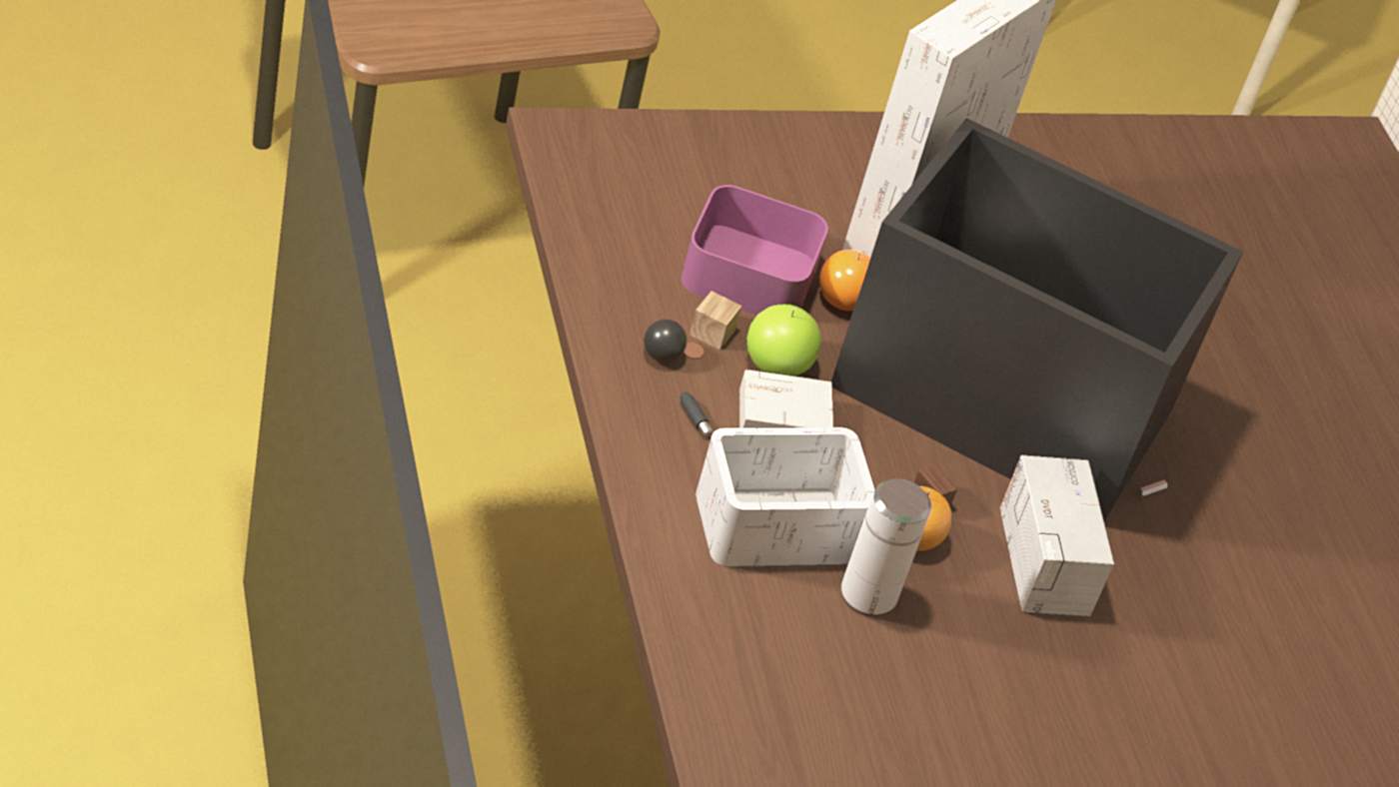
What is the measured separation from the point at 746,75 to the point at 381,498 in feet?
6.788

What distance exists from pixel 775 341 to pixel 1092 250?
12.94 inches

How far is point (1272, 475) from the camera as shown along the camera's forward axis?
2654 millimetres

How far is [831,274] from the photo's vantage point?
105.24 inches

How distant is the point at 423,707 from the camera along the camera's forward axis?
212.7 cm

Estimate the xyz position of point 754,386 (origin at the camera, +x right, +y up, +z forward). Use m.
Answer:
(0.054, 0.007, 2.560)

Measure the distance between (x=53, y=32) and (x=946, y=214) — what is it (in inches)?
72.49

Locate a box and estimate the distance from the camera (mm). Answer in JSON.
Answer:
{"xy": [1055, 536], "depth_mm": 2427}

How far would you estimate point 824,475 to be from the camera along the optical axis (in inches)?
98.60

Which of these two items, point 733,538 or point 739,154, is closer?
point 733,538

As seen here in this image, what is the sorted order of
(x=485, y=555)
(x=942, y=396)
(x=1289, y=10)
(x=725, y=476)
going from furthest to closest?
1. (x=1289, y=10)
2. (x=485, y=555)
3. (x=942, y=396)
4. (x=725, y=476)

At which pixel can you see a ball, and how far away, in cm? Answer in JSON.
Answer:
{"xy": [666, 341], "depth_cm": 257.1}

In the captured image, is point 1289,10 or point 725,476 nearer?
point 725,476

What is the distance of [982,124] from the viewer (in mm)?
2691

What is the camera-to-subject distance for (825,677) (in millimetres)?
2356

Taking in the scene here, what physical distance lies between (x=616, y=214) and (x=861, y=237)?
0.256 meters

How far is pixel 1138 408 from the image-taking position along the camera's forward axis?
245.2 cm

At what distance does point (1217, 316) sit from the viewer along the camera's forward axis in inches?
110.75

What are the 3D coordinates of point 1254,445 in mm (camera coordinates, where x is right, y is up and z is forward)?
(562, -53, 2680)
